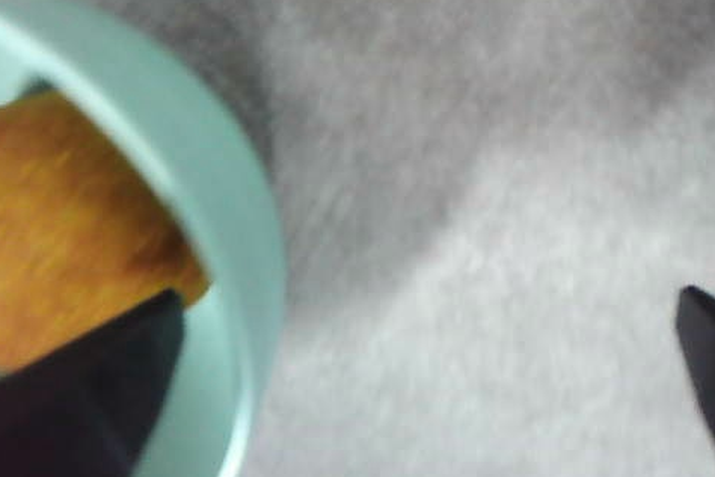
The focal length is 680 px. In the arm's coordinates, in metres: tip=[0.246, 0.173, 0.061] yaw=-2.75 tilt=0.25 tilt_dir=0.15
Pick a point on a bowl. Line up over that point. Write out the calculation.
Bowl: pixel (9, 38)
Spot straight below the gripper: (469, 229)
Gap right in the picture ≈ -0.056 m
Gap up in the picture ≈ 0.049 m
Picture right, in the arm's axes = (cos(yaw), sin(yaw)) = (cos(-2.75), sin(-2.75)) = (-0.924, -0.382)
Picture up, in the arm's axes = (-sin(yaw), cos(yaw)) = (0.382, -0.924)
Move = gap right · picture right + gap up · picture up = -0.056 · (-0.924, -0.382) + 0.049 · (0.382, -0.924) = (0.070, -0.024) m
Goal = tip + move = (0.246, 0.173) + (0.070, -0.024) = (0.316, 0.149) m
Distance to move = √(0.070² + (-0.024)²) = 0.074 m
Already lined up (within 0.02 m)? 0.074 ≥ 0.02, so no
